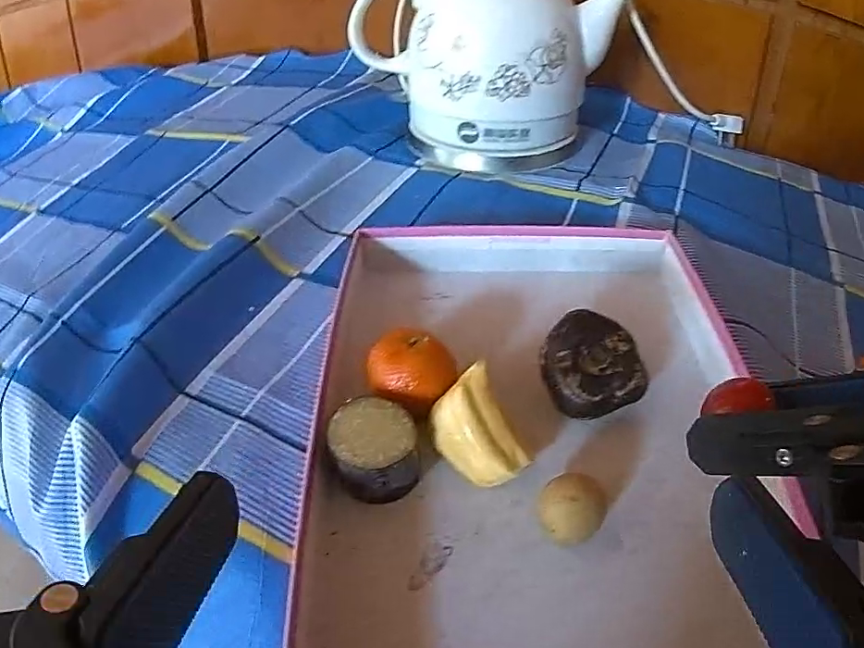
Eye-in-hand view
The small yellow fruit at (572, 501) is approximately 26 mm in width.
Seen from the camera, of the white kettle and the small yellow fruit at (572, 501) the further one is the white kettle.
The dark wrinkled fruit at (593, 367) is roughly 45 mm across.
By my estimate, the dark wrinkled fruit at (593, 367) is 246 mm from the camera.
